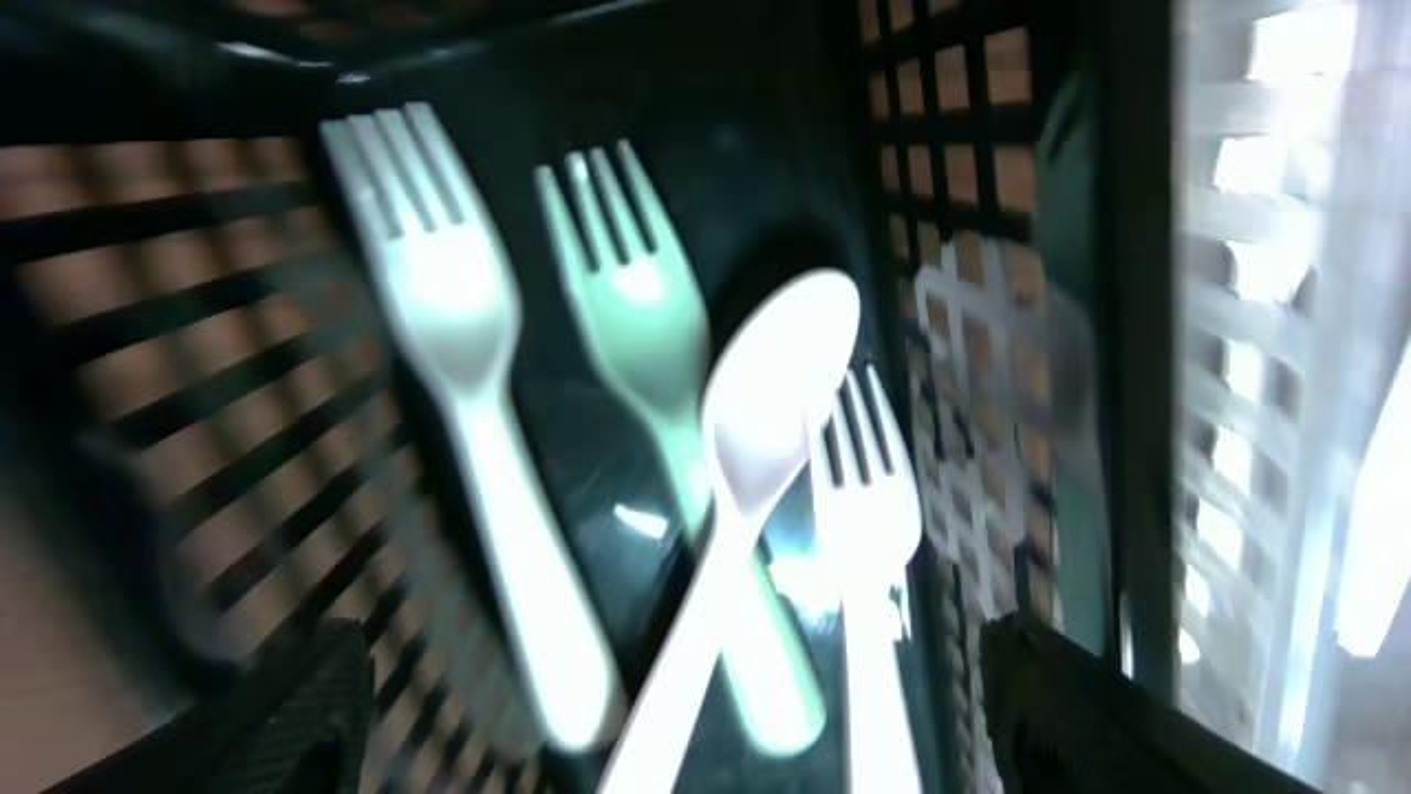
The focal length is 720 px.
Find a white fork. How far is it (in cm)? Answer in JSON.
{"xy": [477, 378], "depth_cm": 15.2}
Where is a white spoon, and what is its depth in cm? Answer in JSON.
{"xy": [759, 420], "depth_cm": 14.8}
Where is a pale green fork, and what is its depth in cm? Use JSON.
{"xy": [640, 331], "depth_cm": 15.3}
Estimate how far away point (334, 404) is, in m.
0.125
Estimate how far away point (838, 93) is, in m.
0.139
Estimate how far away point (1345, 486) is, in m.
0.174
